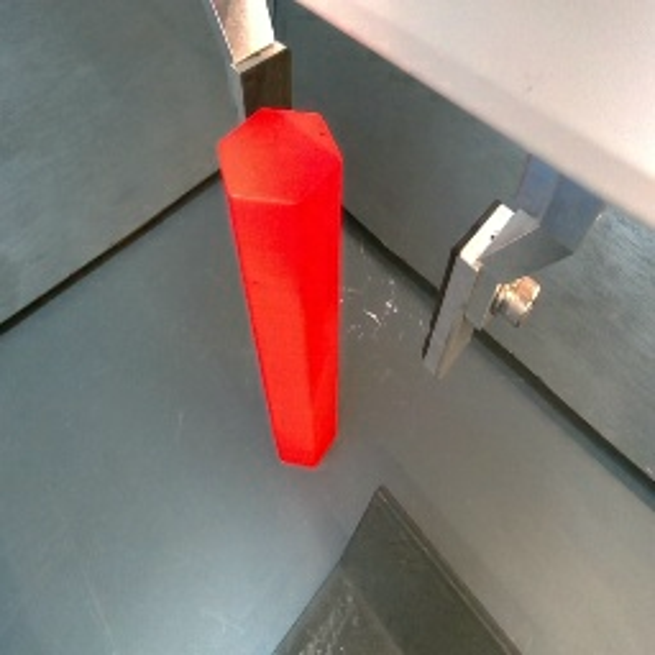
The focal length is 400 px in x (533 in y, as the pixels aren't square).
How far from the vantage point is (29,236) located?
0.937 feet

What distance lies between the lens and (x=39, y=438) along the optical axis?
0.25 m

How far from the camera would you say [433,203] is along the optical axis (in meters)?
0.29

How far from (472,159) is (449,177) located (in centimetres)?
1.7

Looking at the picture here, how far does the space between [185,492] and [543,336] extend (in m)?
0.23

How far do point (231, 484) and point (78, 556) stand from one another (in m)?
0.09

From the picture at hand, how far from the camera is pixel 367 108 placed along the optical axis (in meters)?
0.31

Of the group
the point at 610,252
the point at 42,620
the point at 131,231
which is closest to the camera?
the point at 42,620

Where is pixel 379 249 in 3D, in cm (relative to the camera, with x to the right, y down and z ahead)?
(4.8, -4.8, 31.7)

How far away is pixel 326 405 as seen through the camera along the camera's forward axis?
0.20 metres

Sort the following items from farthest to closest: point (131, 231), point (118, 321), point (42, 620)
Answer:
point (131, 231) > point (118, 321) > point (42, 620)

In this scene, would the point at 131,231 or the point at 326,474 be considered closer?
the point at 326,474

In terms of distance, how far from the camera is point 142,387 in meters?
0.26

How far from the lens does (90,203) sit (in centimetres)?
30.5

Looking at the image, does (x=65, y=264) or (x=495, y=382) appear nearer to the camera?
(x=495, y=382)

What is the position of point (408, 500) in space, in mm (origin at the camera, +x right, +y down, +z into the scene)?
(50, 72, 227)

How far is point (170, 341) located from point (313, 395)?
0.461 ft

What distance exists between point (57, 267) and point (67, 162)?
59 millimetres

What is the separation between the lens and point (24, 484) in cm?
23.4

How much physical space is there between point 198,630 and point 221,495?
0.172 feet

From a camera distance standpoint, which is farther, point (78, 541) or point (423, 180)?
point (423, 180)

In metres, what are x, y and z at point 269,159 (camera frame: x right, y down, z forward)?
(-0.015, -0.040, 0.124)

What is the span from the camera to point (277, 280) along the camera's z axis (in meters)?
0.14
